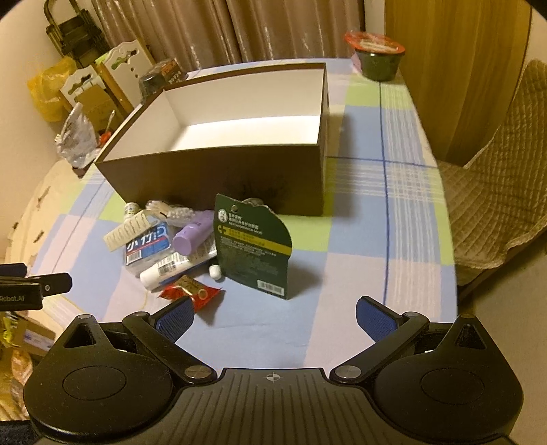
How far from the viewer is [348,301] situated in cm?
26.8

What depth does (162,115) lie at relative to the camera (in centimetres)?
46.0

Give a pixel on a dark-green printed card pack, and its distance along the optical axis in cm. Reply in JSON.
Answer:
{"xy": [254, 244], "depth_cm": 25.2}

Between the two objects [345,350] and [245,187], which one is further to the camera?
[245,187]

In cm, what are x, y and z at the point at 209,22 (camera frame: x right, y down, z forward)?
(-41.0, -140.7, 119.5)

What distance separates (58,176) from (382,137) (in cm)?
175.0

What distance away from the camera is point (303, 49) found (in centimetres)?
130.4

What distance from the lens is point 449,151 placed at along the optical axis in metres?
0.783

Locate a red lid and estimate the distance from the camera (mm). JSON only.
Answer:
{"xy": [376, 43], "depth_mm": 444}

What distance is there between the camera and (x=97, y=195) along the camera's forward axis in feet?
1.542

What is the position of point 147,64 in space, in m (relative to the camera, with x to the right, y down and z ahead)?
(-0.736, -1.019, 1.119)

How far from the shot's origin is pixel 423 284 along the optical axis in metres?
0.256

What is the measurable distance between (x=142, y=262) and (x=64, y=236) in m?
0.305

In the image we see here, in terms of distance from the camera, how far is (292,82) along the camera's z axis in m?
0.400

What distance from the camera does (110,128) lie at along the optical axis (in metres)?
1.121

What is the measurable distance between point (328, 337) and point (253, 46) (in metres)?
1.751

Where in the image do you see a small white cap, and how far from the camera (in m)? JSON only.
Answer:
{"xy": [215, 272], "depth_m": 0.302}

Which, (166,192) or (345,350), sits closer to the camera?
(345,350)

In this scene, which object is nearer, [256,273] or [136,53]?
[256,273]

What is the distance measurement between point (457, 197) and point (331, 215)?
617 mm
